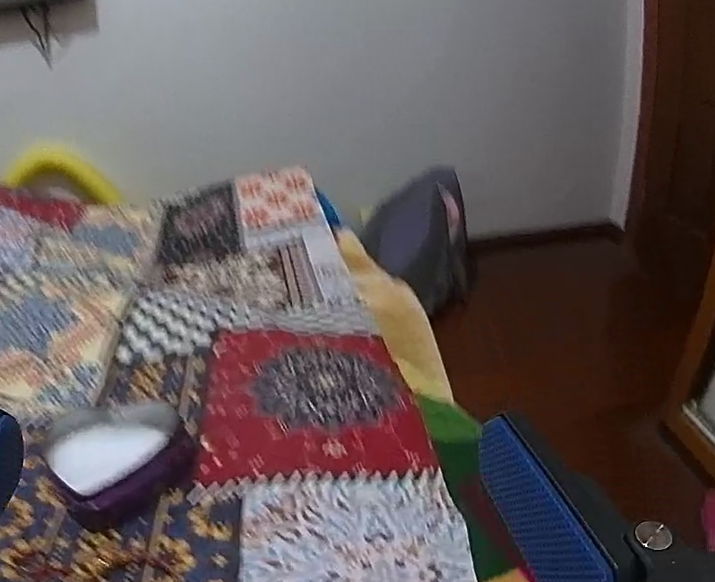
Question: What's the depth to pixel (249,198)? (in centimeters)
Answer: Roughly 89.6cm.

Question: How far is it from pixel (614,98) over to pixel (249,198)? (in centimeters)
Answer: Roughly 166.0cm.

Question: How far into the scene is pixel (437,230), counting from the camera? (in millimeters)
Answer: Roughly 1555mm.

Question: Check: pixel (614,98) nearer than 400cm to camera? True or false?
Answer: True.

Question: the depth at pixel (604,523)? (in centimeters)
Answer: Roughly 8.1cm.

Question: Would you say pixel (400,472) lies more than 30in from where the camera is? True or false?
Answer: False.

